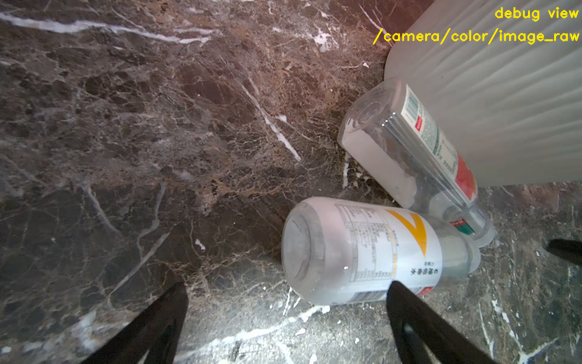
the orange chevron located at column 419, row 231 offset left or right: 98 millimetres to the right.
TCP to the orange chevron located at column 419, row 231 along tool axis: 52 millimetres.
